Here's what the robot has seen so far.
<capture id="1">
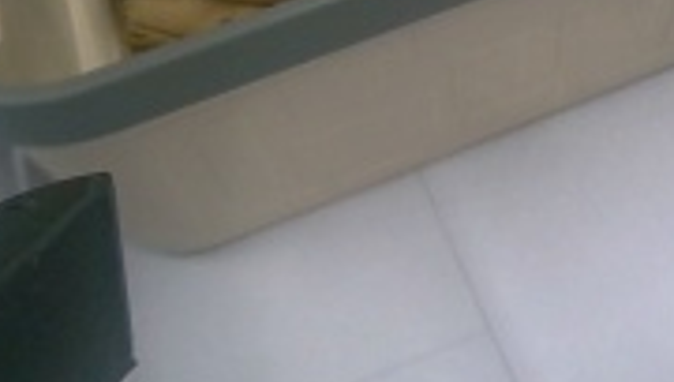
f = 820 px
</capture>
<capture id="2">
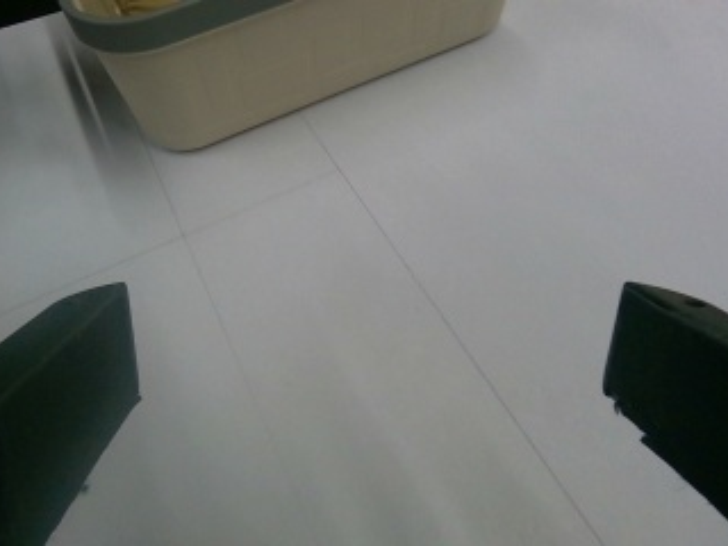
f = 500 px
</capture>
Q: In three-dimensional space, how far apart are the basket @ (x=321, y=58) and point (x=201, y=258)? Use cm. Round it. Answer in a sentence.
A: From the basket @ (x=321, y=58) to point (x=201, y=258) it is 13cm.
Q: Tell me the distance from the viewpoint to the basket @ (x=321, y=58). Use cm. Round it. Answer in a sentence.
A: The image puts the basket @ (x=321, y=58) at a depth of 27cm.
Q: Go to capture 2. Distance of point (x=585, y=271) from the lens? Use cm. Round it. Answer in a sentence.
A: In camera coordinates, point (x=585, y=271) has a depth of 24cm.
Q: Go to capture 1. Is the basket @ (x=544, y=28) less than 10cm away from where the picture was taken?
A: no
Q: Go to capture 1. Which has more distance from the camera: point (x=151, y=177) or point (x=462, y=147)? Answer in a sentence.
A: Between point (x=151, y=177) and point (x=462, y=147), the one that lies farther from the camera is point (x=462, y=147).
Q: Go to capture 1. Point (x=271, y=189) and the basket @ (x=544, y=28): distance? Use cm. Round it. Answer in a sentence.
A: A string stretched from point (x=271, y=189) to the basket @ (x=544, y=28) would measure 8cm.
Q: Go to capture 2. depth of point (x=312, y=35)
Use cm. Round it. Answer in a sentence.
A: Seen from the camera, point (x=312, y=35) lies at a depth of 26cm.
